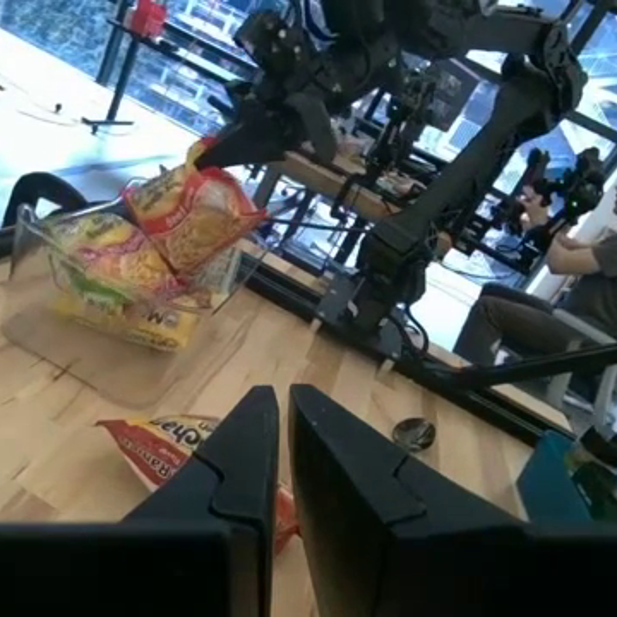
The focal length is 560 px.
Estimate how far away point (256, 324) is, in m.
0.681
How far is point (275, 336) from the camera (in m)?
0.674
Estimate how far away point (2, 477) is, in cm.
34.2
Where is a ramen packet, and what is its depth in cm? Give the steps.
Pixel: (194, 213)
Endpoints: (166, 171), (223, 248)
Size in pixels = √((223 - 166)² + (248 - 171)²) = 96 px
Actual size ≈ 8.8 cm
Depth = focal length × actual size / size in pixels = 560 × 8.8 / 96 = 51.3 cm
